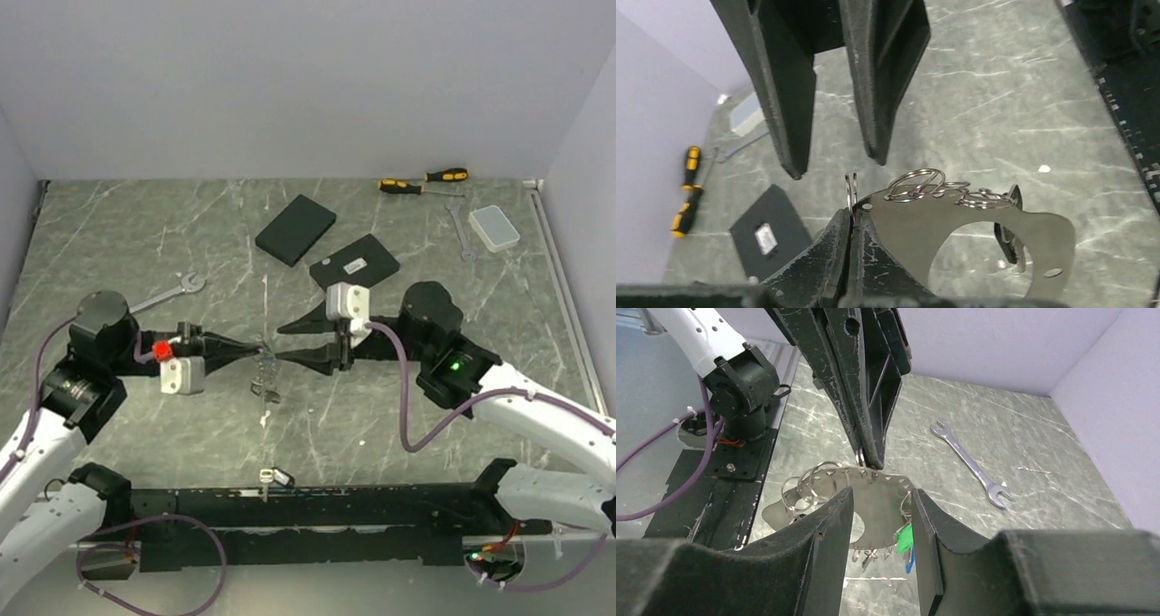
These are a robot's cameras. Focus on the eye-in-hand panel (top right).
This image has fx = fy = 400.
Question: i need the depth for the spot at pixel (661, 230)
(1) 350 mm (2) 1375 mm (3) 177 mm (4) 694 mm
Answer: 4

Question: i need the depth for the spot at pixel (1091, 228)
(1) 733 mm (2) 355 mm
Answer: 2

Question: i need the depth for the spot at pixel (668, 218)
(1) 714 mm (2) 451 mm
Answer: 1

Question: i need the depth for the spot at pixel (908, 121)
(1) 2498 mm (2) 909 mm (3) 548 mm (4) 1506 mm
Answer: 3

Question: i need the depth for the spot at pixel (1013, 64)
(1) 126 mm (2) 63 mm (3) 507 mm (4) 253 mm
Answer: 3

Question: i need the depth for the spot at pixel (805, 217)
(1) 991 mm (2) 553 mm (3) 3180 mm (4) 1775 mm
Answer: 2

